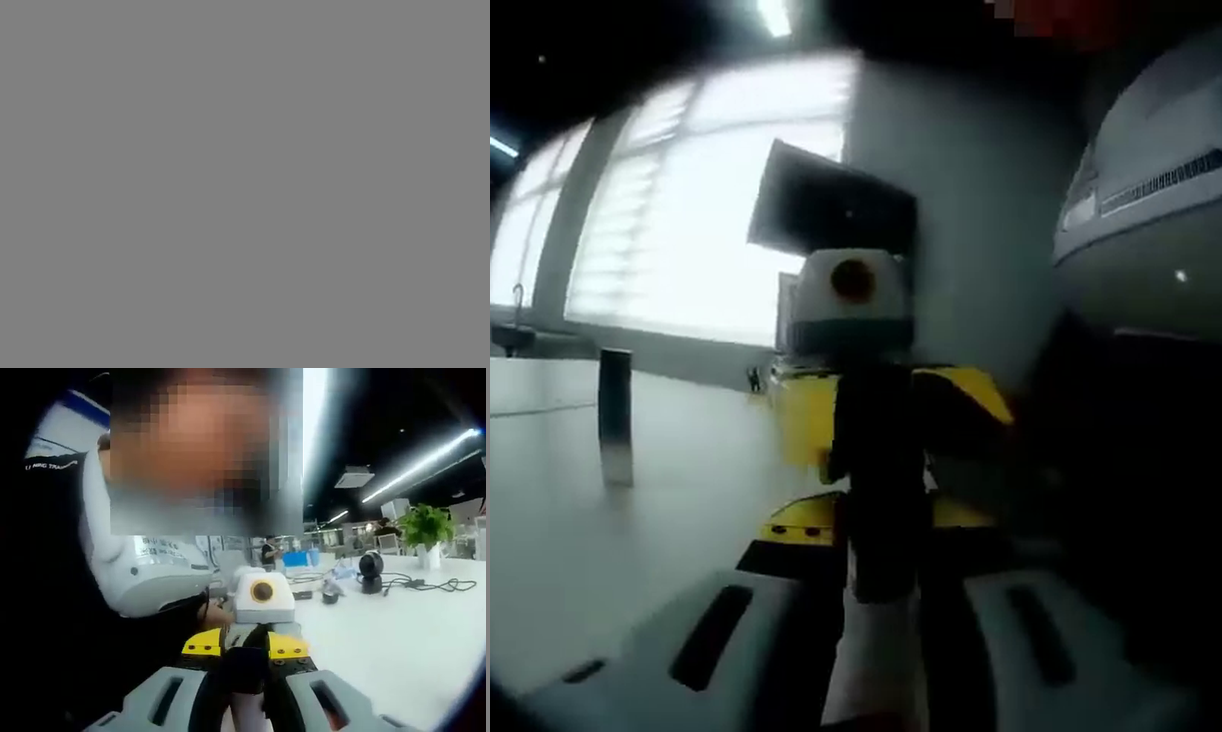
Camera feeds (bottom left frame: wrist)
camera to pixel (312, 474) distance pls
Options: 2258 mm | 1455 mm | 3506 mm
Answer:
3506 mm
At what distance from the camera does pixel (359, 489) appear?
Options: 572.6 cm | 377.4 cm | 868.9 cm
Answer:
377.4 cm
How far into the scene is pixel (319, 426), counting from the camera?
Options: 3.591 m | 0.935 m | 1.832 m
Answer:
1.832 m
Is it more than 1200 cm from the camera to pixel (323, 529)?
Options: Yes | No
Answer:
No
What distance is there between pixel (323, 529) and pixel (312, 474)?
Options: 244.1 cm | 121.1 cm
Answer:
244.1 cm
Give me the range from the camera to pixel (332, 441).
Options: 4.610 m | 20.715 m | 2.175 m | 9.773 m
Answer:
2.175 m
